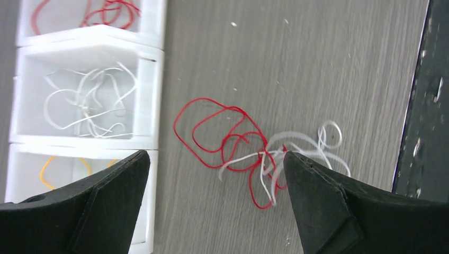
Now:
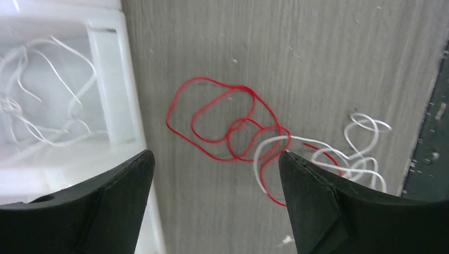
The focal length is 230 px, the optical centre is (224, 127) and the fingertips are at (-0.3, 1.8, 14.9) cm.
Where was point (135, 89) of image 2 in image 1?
[159, 100]
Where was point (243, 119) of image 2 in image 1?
[237, 136]
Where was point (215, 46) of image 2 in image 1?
[222, 78]
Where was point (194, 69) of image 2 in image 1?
[205, 93]
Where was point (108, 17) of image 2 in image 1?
[152, 52]
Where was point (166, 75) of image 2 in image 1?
[185, 97]
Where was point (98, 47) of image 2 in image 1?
[141, 69]
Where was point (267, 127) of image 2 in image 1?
[255, 144]
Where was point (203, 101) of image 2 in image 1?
[207, 117]
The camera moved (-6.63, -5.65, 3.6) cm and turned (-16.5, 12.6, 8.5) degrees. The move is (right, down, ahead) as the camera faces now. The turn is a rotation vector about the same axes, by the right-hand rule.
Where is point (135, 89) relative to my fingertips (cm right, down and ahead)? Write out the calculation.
Same point in image 1: (159, 100)
Lens distortion: small
With the camera's turn undone = (159, 100) rotated by (16.5, -12.6, -8.5) degrees = (82, 38)
Parallax in x = 82 - 135 = -53 px
Pixels from centre = 82 - 224 = -142 px
Depth = (focal length * move right - pixels from centre * move ahead) / parallax = (230 * (-6.63) - (-142) * 3.6) / (-53) = (-1524.9 - (-511.2)) / (-53) = -1013.7 / (-53) = 19.1 cm
Right of the camera = (x - centre x) * depth / focal length = (135 - 224) * 19.1 / 230 = -7.4 cm
Down from the camera = (y - centre y) * depth / focal length = (89 - 127) * 19.1 / 230 = -3.2 cm
From the fingertips = (right, down, depth) - fingertips = (-7.4, -3.2, 19.1) - (-0.3, 1.8, 14.9) = (-7.1, -5.0, 4.2) cm
Between the fingers? no
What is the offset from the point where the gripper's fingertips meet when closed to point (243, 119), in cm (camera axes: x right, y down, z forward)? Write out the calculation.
Same point in image 1: (237, 136)
Lens distortion: small
With the camera's turn undone = (237, 136) rotated by (16.5, -12.6, -8.5) degrees = (182, 70)
Parallax in x = 182 - 243 = -61 px
Pixels from centre = 182 - 224 = -42 px
Depth = (focal length * move right - pixels from centre * move ahead) / parallax = (230 * (-6.63) - (-42) * 3.6) / (-61) = (-1524.9 - (-151.2)) / (-61) = -1373.7 / (-61) = 22.5 cm
Right of the camera = (x - centre x) * depth / focal length = (243 - 224) * 22.5 / 230 = 1.9 cm
Down from the camera = (y - centre y) * depth / focal length = (119 - 127) * 22.5 / 230 = -0.8 cm
From the fingertips = (right, down, depth) - fingertips = (1.9, -0.8, 22.5) - (-0.3, 1.8, 14.9) = (2.2, -2.6, 7.6) cm
Between the fingers? no
